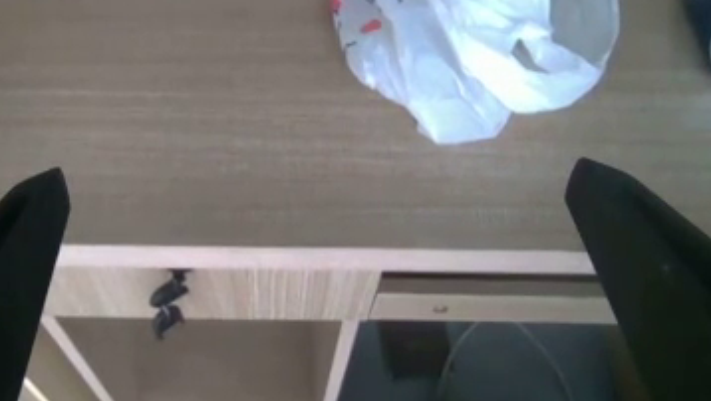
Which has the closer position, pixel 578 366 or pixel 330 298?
pixel 330 298

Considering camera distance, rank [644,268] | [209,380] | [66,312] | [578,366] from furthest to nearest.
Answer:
[578,366] → [209,380] → [66,312] → [644,268]

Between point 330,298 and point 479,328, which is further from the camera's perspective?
point 479,328

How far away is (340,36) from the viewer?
48.5 cm

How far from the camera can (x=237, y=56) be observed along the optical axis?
490 millimetres

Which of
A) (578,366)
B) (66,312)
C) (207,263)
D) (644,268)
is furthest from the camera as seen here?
(578,366)

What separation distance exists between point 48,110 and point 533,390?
0.907m

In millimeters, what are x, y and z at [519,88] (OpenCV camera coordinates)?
(97, -68, 419)

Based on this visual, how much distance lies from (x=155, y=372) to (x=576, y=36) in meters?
0.721

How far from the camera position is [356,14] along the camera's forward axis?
48.4 cm

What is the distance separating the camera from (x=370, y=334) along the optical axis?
3.684ft

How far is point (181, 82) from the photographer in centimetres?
46.8

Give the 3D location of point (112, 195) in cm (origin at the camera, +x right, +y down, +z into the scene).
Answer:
(-15.7, -0.3, 40.5)

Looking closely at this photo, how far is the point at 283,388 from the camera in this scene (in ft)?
3.103

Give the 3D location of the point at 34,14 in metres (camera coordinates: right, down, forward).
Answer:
(-0.254, -0.148, 0.490)

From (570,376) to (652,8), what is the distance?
70.8 centimetres

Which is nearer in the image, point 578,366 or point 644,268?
point 644,268

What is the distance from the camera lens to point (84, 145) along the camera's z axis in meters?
0.425

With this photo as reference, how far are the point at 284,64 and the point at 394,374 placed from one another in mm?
714

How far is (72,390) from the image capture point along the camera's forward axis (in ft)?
2.363

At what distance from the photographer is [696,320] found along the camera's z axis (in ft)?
0.328

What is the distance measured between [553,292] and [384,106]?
191 mm

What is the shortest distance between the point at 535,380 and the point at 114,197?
2.892 feet
